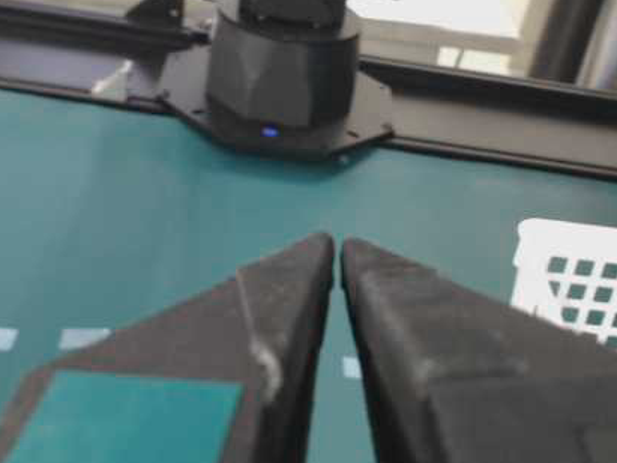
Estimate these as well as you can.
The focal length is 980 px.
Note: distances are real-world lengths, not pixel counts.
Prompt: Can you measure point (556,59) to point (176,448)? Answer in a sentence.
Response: The real-world distance between point (556,59) and point (176,448) is approximately 338.4 centimeters.

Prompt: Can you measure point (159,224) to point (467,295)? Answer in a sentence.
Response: The real-world distance between point (159,224) and point (467,295) is approximately 57.3 centimeters.

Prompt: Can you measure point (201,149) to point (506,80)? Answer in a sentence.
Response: The real-world distance between point (201,149) and point (506,80) is approximately 35.1 centimeters.

